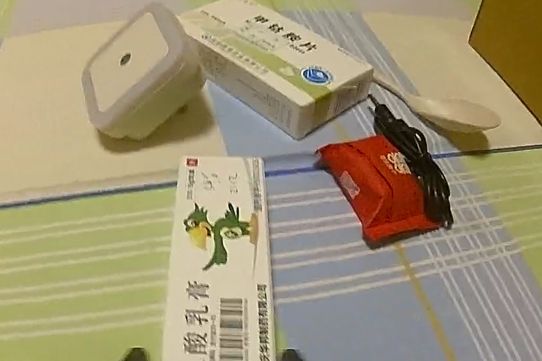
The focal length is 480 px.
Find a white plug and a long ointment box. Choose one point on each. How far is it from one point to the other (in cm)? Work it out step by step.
White plug: pixel (139, 73), depth ≈ 22.2 cm
Long ointment box: pixel (218, 298), depth ≈ 16.0 cm
Gap across the image ≈ 10.9 cm
Depth gap = 22.2 − 16.0 = 6.2 cm
Total distance = √(gap across the image² + depth gap²) = √(10.9² + 6.2²) = 12.5 cm
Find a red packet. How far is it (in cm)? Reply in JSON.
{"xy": [386, 189], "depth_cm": 21.8}
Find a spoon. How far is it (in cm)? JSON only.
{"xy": [449, 109], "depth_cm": 26.9}
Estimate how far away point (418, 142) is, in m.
0.251
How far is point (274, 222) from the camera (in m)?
0.226
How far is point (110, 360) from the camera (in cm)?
18.1
